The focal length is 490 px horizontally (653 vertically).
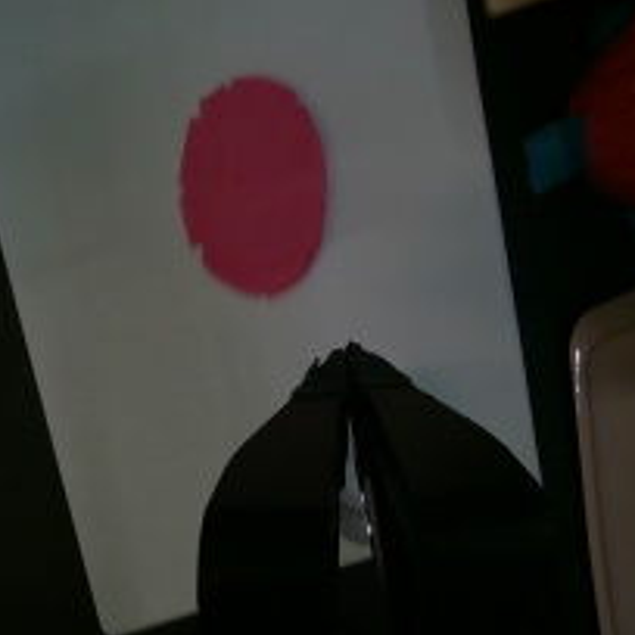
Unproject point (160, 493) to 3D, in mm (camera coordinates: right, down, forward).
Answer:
(-95, 80, 294)

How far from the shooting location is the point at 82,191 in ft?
0.917

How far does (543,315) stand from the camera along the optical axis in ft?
0.909

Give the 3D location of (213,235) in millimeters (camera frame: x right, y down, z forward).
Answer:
(-59, -35, 276)

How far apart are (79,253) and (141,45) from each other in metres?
0.096

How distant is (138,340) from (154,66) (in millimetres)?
117

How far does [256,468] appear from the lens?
83mm

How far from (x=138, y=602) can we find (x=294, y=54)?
263 mm

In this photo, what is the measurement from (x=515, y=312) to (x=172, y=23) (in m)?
0.228

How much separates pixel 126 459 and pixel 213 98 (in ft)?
0.547

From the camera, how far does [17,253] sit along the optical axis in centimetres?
28.2

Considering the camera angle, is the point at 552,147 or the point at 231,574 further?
the point at 552,147

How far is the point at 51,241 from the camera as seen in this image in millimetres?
282

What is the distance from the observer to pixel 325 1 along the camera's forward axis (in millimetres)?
267

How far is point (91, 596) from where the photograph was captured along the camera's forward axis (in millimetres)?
301

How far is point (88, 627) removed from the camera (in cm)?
30.2

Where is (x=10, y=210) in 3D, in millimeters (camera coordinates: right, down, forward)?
(-178, -47, 280)

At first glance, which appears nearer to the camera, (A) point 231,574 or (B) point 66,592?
(A) point 231,574

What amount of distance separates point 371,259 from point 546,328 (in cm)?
10.4

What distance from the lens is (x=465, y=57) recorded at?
26.8 cm

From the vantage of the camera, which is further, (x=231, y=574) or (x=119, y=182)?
(x=119, y=182)
